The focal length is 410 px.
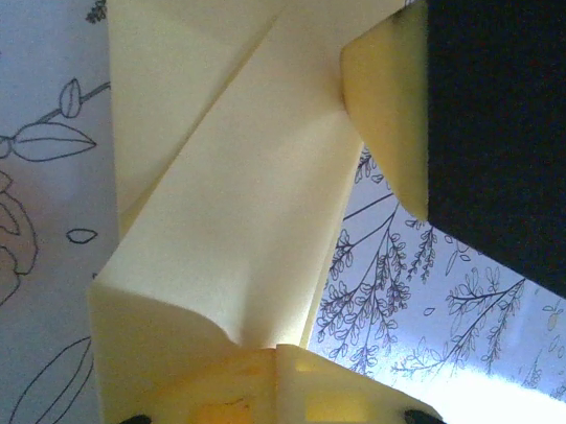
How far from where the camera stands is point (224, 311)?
0.09 metres

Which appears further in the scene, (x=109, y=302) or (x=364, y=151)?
(x=364, y=151)

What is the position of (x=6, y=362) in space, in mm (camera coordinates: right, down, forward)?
(-45, 24, 63)

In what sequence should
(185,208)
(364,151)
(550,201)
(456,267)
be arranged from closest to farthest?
(550,201)
(185,208)
(364,151)
(456,267)

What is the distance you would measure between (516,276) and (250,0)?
5.73 inches

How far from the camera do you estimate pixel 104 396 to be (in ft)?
0.24

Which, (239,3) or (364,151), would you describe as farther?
(364,151)

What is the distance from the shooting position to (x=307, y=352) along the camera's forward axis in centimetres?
8.7

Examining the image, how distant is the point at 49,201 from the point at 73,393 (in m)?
0.03

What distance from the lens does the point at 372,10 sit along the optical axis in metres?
0.10

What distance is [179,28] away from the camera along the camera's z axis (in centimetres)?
7.5

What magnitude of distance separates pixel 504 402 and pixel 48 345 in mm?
177

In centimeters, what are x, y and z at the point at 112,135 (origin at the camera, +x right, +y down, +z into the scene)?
(-3.0, -1.3, 7.0)

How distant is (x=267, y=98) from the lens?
8.6 centimetres

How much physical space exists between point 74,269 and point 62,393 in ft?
0.07

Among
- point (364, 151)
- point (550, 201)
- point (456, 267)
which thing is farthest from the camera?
point (456, 267)

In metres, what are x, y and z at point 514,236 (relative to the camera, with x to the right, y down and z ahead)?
(0.035, 0.004, 0.063)

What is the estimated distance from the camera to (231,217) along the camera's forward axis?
0.08 metres

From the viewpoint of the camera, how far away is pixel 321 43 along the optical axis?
9.4cm

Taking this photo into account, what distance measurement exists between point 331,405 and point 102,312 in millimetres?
44

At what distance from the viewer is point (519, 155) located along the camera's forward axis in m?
0.06

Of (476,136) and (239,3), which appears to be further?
(239,3)

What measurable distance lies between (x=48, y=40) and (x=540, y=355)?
217mm
